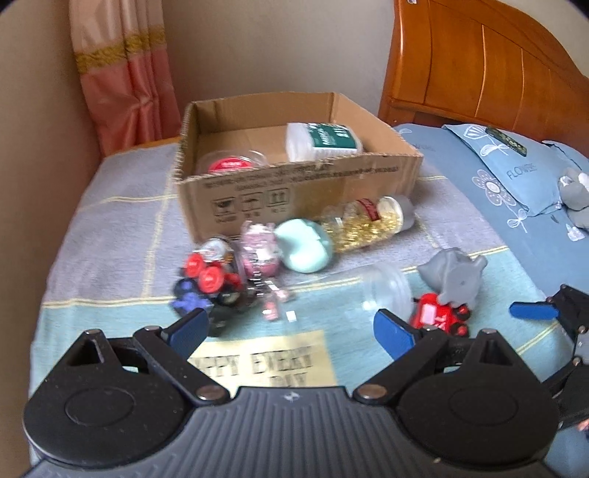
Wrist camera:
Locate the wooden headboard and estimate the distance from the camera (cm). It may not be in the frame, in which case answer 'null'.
(479, 66), 63.2 cm
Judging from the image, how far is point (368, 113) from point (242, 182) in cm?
23.4
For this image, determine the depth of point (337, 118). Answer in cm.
43.7
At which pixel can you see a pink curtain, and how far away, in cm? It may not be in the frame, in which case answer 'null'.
(122, 74), 44.0 cm
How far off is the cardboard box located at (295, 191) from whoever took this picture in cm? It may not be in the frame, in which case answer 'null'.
24.5
